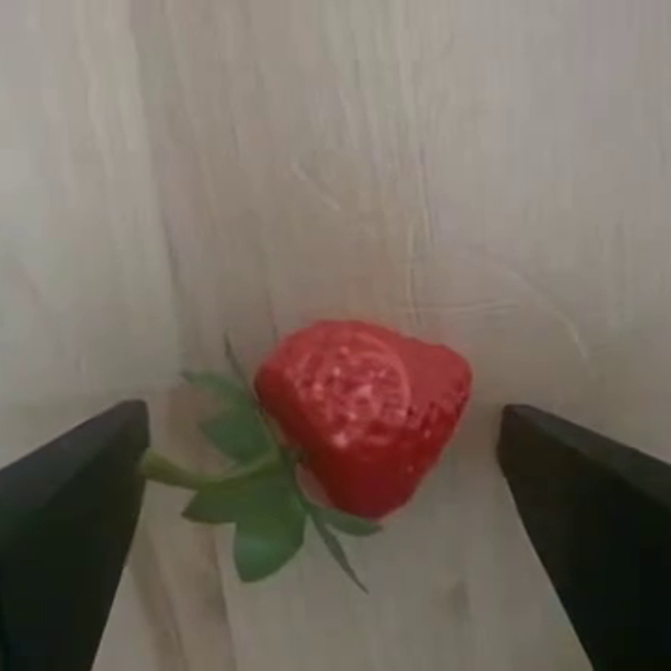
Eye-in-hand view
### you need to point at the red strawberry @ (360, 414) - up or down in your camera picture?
up

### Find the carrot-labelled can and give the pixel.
not visible

